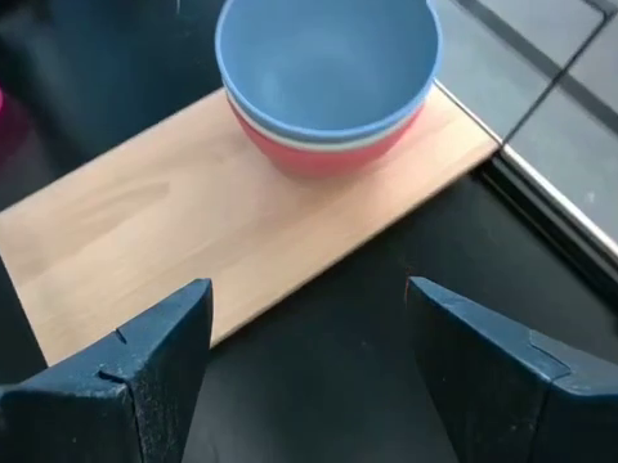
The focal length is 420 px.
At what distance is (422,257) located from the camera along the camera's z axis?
385 mm

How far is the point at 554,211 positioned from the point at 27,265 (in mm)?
458

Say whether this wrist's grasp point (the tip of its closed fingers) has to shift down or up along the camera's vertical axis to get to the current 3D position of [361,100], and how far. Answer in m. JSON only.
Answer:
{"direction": "up", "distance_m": 0.122}

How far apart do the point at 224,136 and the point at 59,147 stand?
0.628 ft

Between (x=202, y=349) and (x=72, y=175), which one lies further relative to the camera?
(x=72, y=175)

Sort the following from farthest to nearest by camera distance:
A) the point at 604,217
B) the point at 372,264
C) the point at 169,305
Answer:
the point at 604,217
the point at 372,264
the point at 169,305

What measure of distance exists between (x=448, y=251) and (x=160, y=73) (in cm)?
36.1

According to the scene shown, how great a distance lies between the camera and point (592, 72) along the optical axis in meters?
1.691

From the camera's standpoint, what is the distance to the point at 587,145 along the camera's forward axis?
1.551 meters

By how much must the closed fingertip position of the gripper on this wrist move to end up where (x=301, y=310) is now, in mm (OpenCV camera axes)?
(-9, 50, 253)

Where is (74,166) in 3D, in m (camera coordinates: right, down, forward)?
(-0.241, -0.067, 0.411)

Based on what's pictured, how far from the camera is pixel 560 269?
38.4 cm

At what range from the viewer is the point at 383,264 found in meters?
0.381

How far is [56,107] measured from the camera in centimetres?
44.1

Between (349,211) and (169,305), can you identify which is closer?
(169,305)

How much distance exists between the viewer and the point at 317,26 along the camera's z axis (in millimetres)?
326

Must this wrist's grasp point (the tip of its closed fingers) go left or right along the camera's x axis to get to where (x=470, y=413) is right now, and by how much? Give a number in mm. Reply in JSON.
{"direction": "right", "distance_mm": 28}

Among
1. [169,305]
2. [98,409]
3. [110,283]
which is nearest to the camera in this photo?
[98,409]

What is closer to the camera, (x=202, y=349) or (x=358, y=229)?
(x=202, y=349)

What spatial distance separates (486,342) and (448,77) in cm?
176.0

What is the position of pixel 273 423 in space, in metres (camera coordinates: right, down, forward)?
(-0.028, 0.151, 0.327)

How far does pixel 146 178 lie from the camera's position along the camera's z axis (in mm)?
356

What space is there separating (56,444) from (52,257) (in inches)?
13.46

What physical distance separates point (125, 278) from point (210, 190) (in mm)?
99

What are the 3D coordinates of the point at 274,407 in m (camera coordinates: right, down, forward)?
(-0.028, 0.140, 0.331)

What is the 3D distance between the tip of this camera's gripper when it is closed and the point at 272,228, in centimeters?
23.5

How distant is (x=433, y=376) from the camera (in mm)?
95
